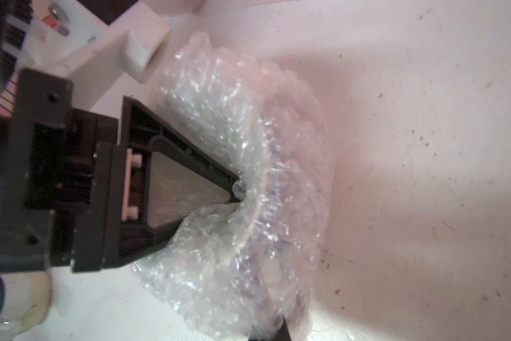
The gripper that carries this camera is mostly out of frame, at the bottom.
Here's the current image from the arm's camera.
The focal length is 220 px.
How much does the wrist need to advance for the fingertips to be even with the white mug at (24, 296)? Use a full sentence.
The approach depth from the fingertips to the white mug at (24, 296) is about 13.6 cm.
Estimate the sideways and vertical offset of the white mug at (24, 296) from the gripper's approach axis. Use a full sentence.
The alignment correction needed for the white mug at (24, 296) in the gripper frame is 31.3 cm left and 13.7 cm down.
